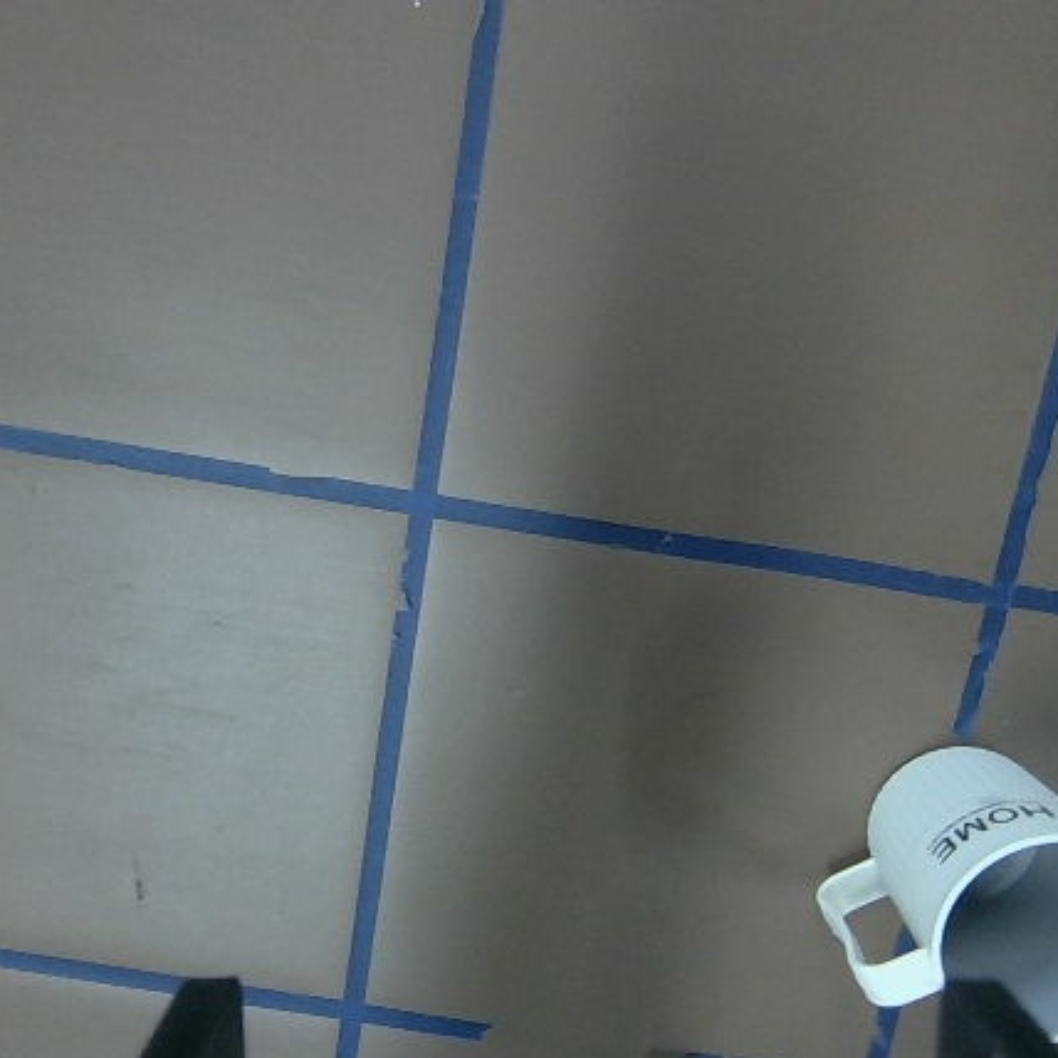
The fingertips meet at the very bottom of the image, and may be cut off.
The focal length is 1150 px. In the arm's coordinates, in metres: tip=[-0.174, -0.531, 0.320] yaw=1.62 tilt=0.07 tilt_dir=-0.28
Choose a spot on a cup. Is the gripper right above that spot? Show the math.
Cup: pixel (1012, 891)
Spot straight below the gripper: (546, 592)
Gap right in the image ≈ 0.194 m
Gap up in the image ≈ -0.130 m
Image right, in the arm's axes = (cos(yaw), sin(yaw)) = (cos(1.62), sin(1.62)) = (-0.049, 0.999)
Image up, in the arm's axes = (-sin(yaw), cos(yaw)) = (-0.999, -0.049)
Move = gap right × image right + gap up × image up = 0.194 × (-0.049, 0.999) + (-0.130) × (-0.999, -0.049) = (0.120, 0.200) m
Goal = tip + move = (-0.174, -0.531) + (0.120, 0.200) = (-0.054, -0.331) m
Distance to move = √(0.120² + 0.200²) = 0.233 m
Lined up (within 0.02 m)? 0.233 ≥ 0.02, so no
